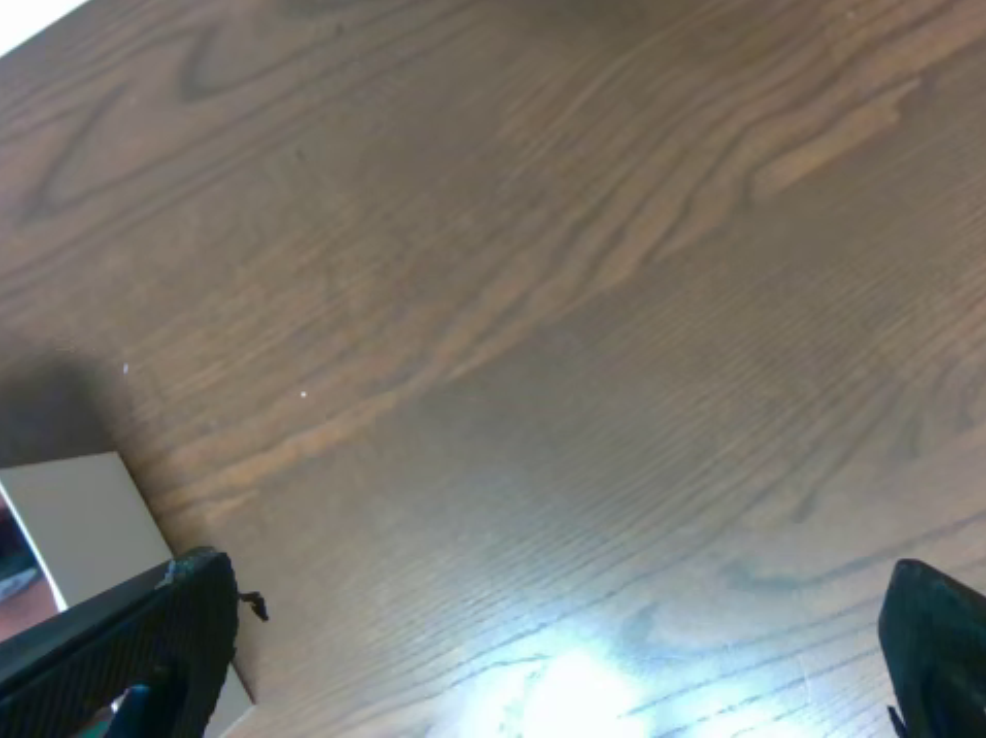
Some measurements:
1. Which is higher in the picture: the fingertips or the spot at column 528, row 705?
The fingertips
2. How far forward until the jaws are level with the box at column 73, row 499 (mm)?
243 mm
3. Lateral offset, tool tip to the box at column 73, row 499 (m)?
Left by 0.278 m
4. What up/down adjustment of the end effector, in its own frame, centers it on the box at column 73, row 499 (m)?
Down by 0.160 m
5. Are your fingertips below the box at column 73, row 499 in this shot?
Yes
